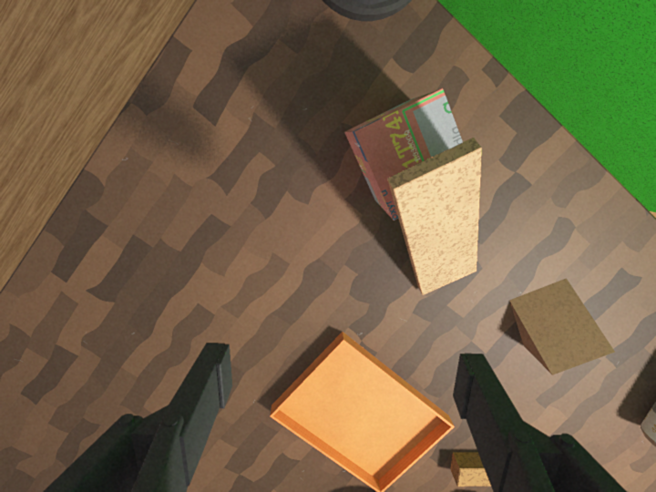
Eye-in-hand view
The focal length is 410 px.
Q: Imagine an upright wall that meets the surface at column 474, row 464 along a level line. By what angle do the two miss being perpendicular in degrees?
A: 89 degrees
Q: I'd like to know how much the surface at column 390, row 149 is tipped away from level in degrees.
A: 0 degrees
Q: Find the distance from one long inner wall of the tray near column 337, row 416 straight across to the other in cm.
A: 9.4 cm
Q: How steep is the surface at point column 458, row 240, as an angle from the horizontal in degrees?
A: 44 degrees
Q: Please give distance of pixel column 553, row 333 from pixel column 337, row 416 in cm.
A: 20.2 cm
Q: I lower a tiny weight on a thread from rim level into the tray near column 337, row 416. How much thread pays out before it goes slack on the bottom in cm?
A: 1.4 cm
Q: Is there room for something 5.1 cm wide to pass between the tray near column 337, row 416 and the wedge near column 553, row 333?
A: yes
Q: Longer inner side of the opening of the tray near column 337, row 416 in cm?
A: 13.1 cm
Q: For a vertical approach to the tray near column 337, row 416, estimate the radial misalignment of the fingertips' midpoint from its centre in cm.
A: 14.8 cm
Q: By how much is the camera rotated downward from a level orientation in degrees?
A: 74 degrees
